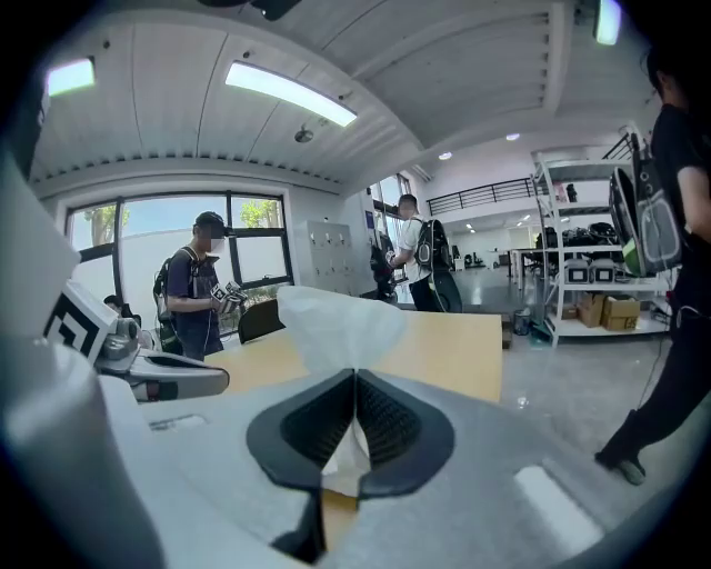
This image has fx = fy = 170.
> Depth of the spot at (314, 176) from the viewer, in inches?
Looks like 106.2 inches.
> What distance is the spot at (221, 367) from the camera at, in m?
0.522 metres.
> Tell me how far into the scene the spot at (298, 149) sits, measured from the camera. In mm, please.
It's about 1896 millimetres away.
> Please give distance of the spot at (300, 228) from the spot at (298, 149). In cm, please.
~115.3 centimetres
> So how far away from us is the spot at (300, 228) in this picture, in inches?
Looks like 94.3 inches.
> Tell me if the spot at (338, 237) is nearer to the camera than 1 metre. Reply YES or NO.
NO
